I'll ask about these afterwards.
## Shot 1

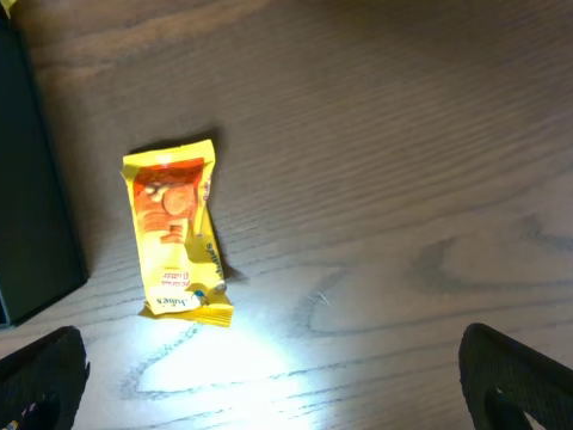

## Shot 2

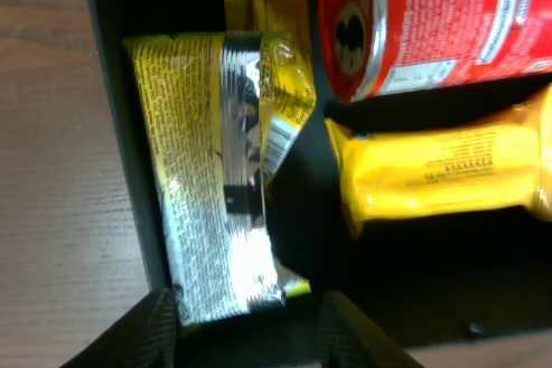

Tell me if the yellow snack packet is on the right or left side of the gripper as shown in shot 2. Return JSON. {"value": "right"}
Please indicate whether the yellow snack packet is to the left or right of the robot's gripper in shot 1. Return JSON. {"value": "left"}
